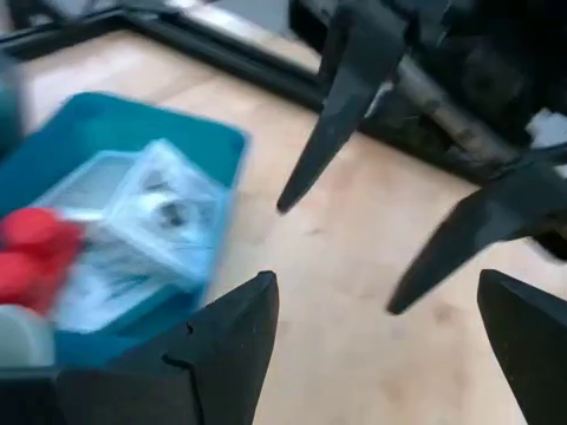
With respect to the gripper tips, the lateral displacement of the red brick at x=13, y=255 is 0.172 m to the left.
The forward distance from the fingertips along the tool axis to the red brick at x=13, y=255 is 0.072 m.
